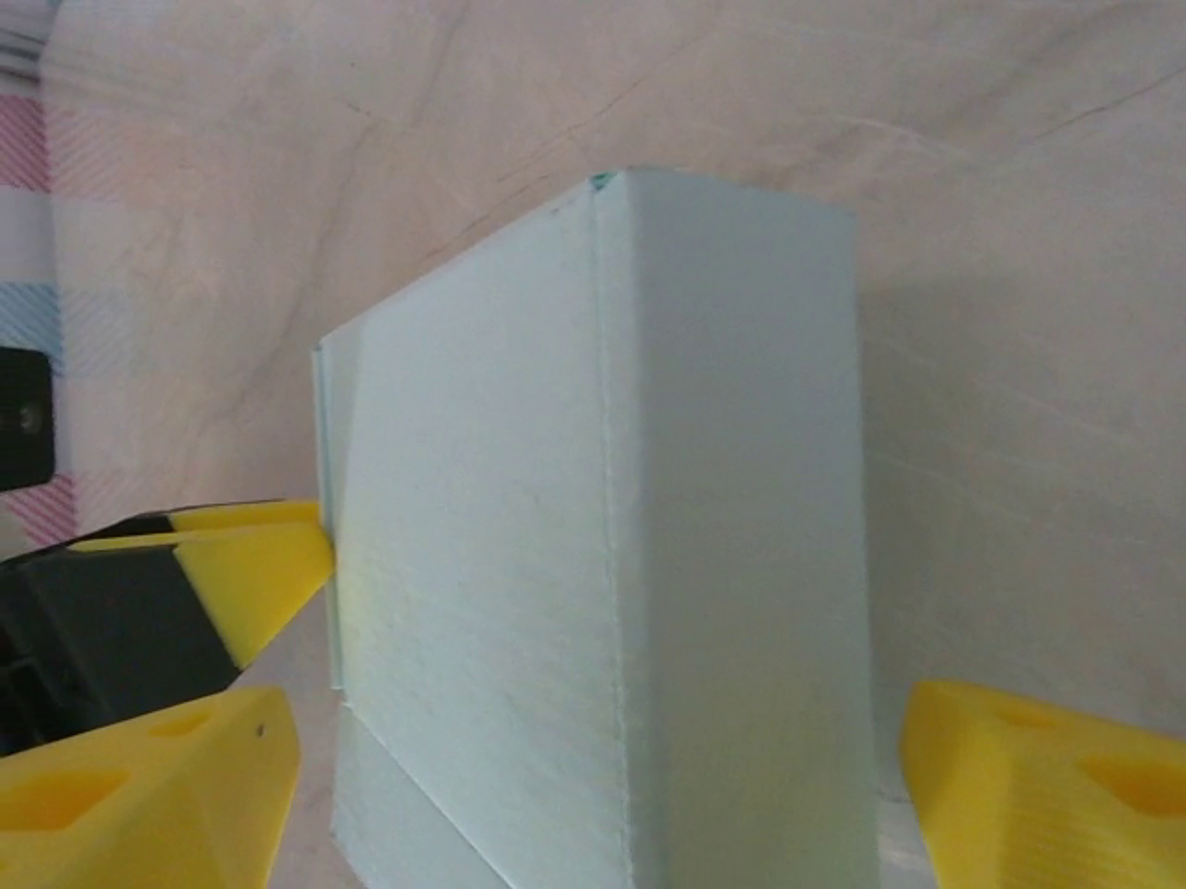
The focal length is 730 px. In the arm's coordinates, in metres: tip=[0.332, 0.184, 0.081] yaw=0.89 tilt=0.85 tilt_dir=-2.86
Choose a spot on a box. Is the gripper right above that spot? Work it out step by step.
Box: pixel (612, 556)
Where the gripper would land: (838, 619)
Gap right in the picture: about 0.013 m (as if seen from straight overhead; perspective puts the point's pixel left of the landing spot)
Gap up in the picture: about 0.024 m
Picture right, in the arm's axes = (cos(yaw), sin(yaw)) = (cos(0.89), sin(0.89)) = (0.629, 0.777)
Picture up, in the arm's axes = (-sin(yaw), cos(yaw)) = (-0.777, 0.629)
Move = gap right * picture right + gap up * picture up = 0.013 * (0.629, 0.777) + 0.024 * (-0.777, 0.629) = (-0.010, 0.025) m
New position = tip + move = (0.332, 0.184) + (-0.010, 0.025) = (0.322, 0.209) m
Length of the move = sqrt((-0.010)^2 + 0.025^2) = 0.027 m
Lined up (within 0.02 m)? 0.027 >= 0.02, so no
